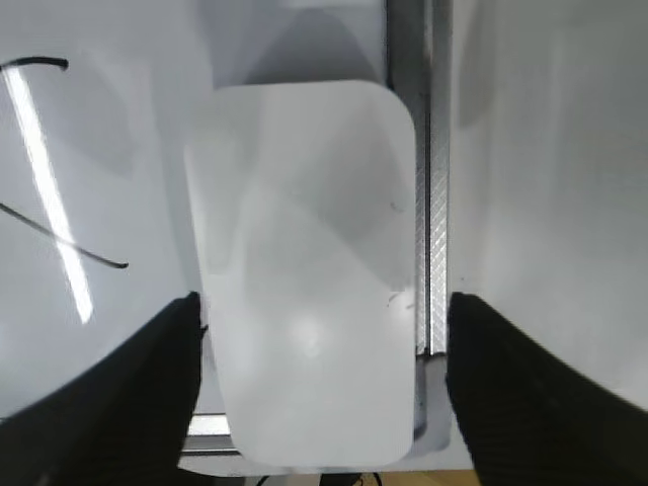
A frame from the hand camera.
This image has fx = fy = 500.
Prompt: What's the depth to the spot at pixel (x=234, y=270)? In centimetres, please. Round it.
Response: 14 cm

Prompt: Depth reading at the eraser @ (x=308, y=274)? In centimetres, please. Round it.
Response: 14 cm

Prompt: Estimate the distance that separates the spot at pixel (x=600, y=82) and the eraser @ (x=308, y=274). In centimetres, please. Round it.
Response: 11 cm

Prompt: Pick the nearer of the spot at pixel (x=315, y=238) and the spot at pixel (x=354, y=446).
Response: the spot at pixel (x=315, y=238)

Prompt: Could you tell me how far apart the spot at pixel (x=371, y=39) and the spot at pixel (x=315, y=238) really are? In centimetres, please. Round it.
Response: 6 cm

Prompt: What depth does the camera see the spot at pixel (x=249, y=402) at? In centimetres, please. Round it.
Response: 16 cm

